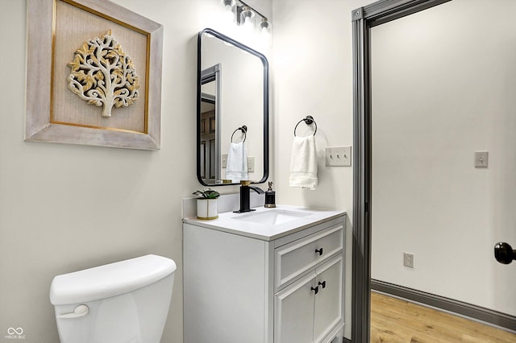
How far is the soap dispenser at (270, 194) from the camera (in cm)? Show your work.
Edge pixels: (270, 181), (270, 208)
Physical size ~ 17.9 cm
Size in pixels = 208 - 181 = 27 px
Focal length ~ 270 px
Distance = focal length * physical size / size in pixels = 270 * 17.9 / 27 = 179.0 cm
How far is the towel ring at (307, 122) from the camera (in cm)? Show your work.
Edge pixels: (294, 128), (317, 128)
Physical size ~ 15.6 cm
Size in pixels = 317 - 294 = 23 px
Distance = focal length * physical size / size in pixels = 270 * 15.6 / 23 = 183.1 cm
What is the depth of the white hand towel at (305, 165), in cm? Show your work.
Edge pixels: (303, 136), (303, 187)
Physical size ~ 32.5 cm
Size in pixels = 187 - 136 = 51 px
Distance = focal length * physical size / size in pixels = 270 * 32.5 / 51 = 172.1 cm
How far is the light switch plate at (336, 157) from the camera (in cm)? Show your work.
Edge pixels: (325, 156), (351, 156)
Physical size ~ 16.5 cm
Size in pixels = 351 - 325 = 26 px
Distance = focal length * physical size / size in pixels = 270 * 16.5 / 26 = 171.3 cm
